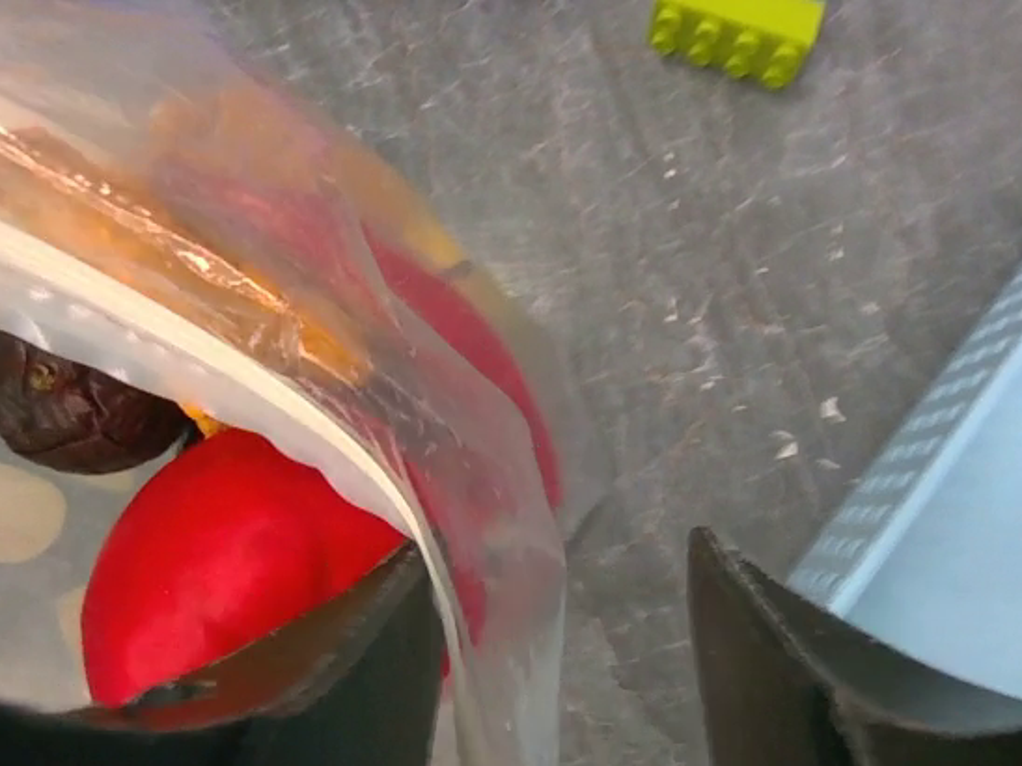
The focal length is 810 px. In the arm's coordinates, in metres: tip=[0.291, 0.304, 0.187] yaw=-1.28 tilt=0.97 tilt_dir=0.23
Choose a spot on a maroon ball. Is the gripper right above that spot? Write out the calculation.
Maroon ball: pixel (84, 424)
Spot straight below the gripper: (538, 525)
Error right in the image: about -0.097 m
Error up in the image: about 0.024 m
Image right, in the arm's axes = (cos(yaw), sin(yaw)) = (cos(-1.28), sin(-1.28)) = (0.287, -0.958)
Image up, in the arm's axes = (-sin(yaw), cos(yaw)) = (0.958, 0.287)
Move = error right * image right + error up * image up = -0.097 * (0.287, -0.958) + 0.024 * (0.958, 0.287) = (-0.005, 0.100) m
Target = tip + move = (0.291, 0.304) + (-0.005, 0.100) = (0.286, 0.404) m
Distance to move = sqrt((-0.005)^2 + 0.100^2) = 0.100 m
Lined up (within 0.02 m)? 0.100 >= 0.02, so no
